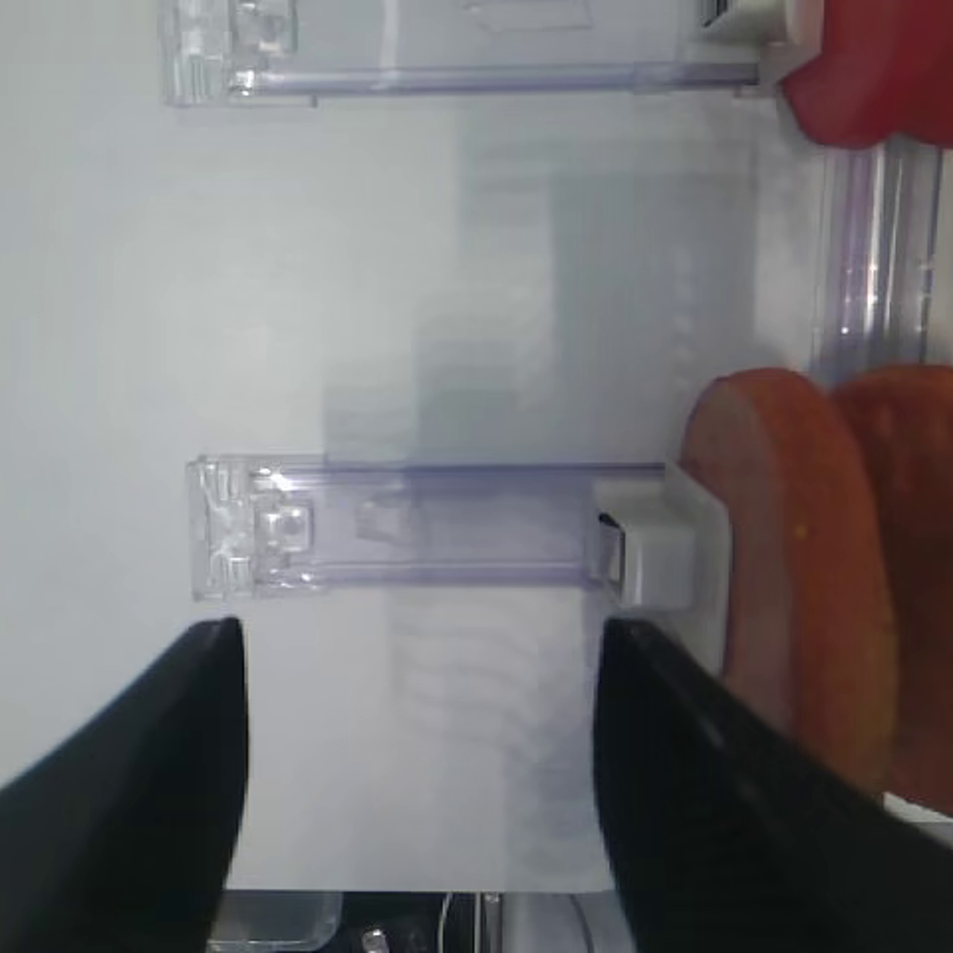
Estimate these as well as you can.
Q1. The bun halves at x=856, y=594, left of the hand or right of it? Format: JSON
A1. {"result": "right"}

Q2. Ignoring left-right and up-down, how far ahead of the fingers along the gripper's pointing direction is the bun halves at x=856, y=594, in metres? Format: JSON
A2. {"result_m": 0.039}

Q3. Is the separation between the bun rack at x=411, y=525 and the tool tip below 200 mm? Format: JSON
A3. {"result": true}

